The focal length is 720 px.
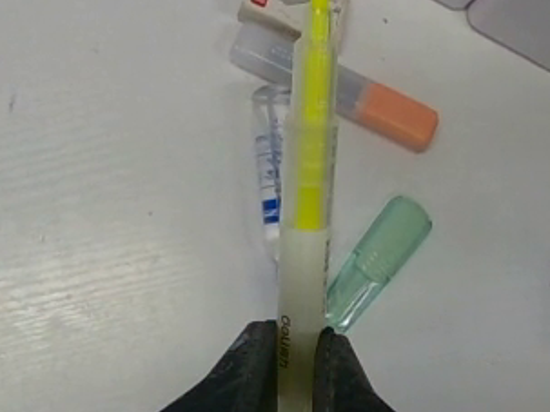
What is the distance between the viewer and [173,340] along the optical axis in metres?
0.36

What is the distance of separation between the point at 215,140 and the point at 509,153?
16.9cm

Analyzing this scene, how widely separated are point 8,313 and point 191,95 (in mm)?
144

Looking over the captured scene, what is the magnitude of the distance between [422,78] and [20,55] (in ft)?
0.70

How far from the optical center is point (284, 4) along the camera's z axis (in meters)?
0.39

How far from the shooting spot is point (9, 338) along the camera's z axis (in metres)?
0.35

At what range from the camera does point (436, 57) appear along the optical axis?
0.41 metres

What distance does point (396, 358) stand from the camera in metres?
0.38

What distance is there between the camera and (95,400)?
13.84 inches

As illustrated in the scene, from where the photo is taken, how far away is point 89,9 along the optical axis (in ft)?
1.26

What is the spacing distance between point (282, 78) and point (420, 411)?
0.636 feet

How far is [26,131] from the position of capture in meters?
0.37

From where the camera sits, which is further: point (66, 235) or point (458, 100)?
point (458, 100)

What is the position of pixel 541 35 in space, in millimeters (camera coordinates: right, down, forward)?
(148, -94, 393)

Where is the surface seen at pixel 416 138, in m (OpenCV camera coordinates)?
(0.077, -0.036, 0.385)

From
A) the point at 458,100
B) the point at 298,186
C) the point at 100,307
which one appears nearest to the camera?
the point at 298,186

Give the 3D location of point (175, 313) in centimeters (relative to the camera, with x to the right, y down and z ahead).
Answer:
(-5.0, 5.5, 36.4)

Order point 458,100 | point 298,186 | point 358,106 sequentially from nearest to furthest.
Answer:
point 298,186, point 358,106, point 458,100

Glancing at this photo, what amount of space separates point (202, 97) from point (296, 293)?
10.47 inches

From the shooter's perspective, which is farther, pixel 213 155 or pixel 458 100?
pixel 458 100

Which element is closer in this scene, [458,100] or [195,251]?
[195,251]

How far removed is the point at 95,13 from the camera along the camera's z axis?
15.16 inches

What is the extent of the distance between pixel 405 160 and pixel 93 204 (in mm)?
169
